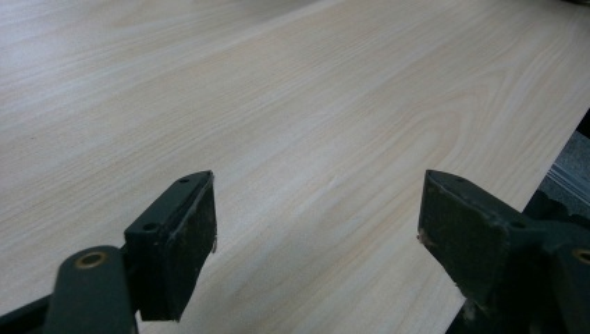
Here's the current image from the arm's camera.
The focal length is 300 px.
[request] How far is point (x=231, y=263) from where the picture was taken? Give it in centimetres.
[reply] Approximately 12.5 centimetres.
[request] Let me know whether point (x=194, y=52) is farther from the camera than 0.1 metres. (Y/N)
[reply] Y
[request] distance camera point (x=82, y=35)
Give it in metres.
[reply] About 0.177 metres.
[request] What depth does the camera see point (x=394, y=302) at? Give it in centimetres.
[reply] Roughly 12.8 centimetres.
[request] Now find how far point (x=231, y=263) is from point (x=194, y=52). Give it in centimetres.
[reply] It comes to 13.2 centimetres.
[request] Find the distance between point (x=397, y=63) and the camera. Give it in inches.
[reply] Approximately 8.5 inches.
